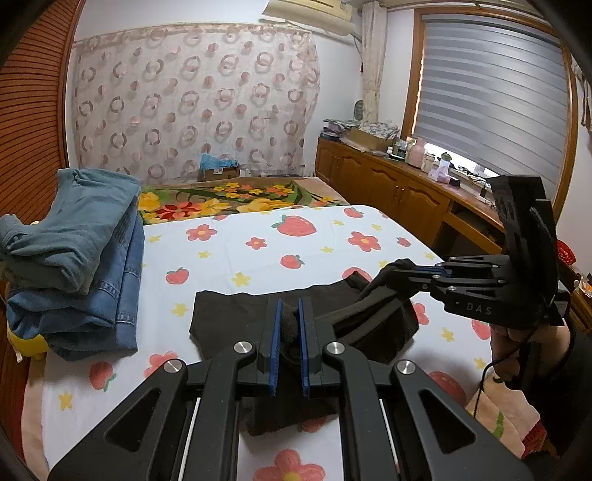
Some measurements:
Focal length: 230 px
Prompt: Camera-to-point at column 400, row 155 range?
(a) 0.88 m
(b) 1.70 m
(c) 3.29 m
(d) 6.37 m
Response: b

Prompt: What distance is the point at column 437, row 375 from the camera at?
(a) 0.03 m
(b) 0.20 m
(c) 0.05 m
(d) 0.10 m
Response: b

Prompt: Where along the depth axis is the point at column 286, row 251, counting from the camera?
(a) 0.38 m
(b) 0.63 m
Response: a

Prompt: What's the depth to the point at column 230, row 151?
(a) 1.87 m
(b) 0.89 m
Response: a

Prompt: How far is it from the point at column 437, row 375 over to the point at column 319, row 110?
(a) 2.33 m
(b) 4.02 m
Response: a

Prompt: Please report the distance between the lens and the point at column 319, row 110.
(a) 1.96 m
(b) 3.42 m
Response: a

Prompt: Is the point at column 321, row 291 or the point at column 266, row 71 the nearer one?
(a) the point at column 321, row 291
(b) the point at column 266, row 71
Response: a

Prompt: distance between the point at column 230, row 151 and the point at column 400, row 155?
(a) 0.94 m
(b) 1.50 m
Response: b

